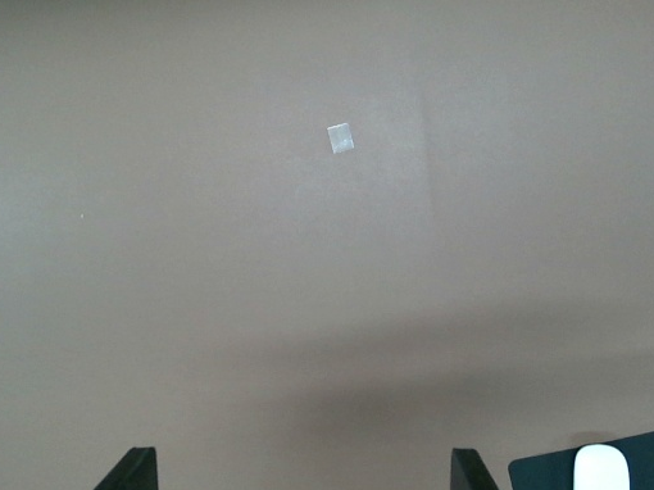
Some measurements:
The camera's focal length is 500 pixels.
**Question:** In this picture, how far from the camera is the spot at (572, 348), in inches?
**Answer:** Close to 21.4 inches.

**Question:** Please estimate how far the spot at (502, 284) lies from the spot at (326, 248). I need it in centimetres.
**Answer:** They're about 20.1 centimetres apart.

